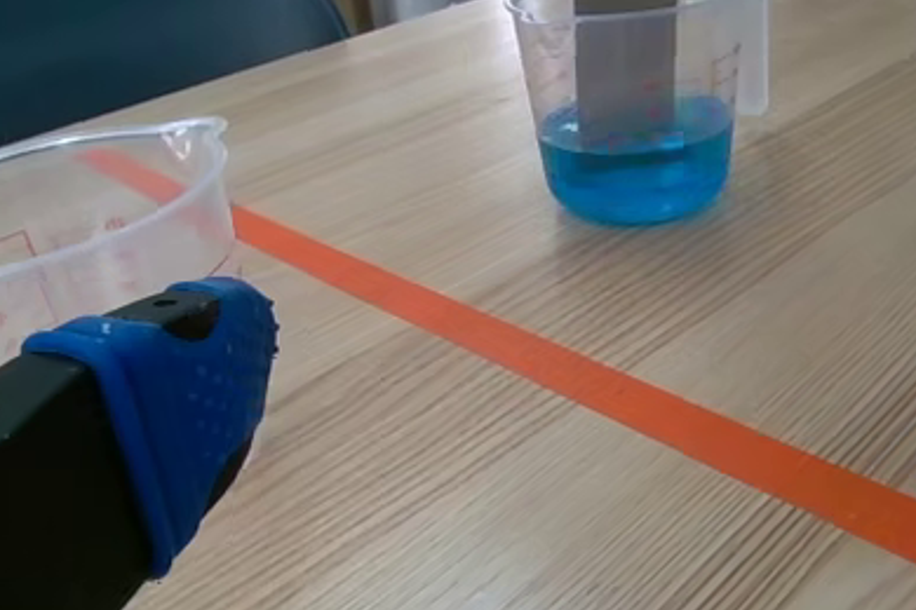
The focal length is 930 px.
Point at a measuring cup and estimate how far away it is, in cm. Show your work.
Location: (635, 144)
Edge pixels: (639, 13), (671, 220)
Span in pixels = sqrt((671 - 639)**2 + (220 - 13)**2) = 209 px
True span ~ 8.2 cm
Depth = focal length * true span / span in pixels = 930 * 8.2 / 209 = 36.5 cm
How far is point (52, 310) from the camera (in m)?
0.192
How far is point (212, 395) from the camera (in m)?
0.100
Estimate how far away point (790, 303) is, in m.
0.311
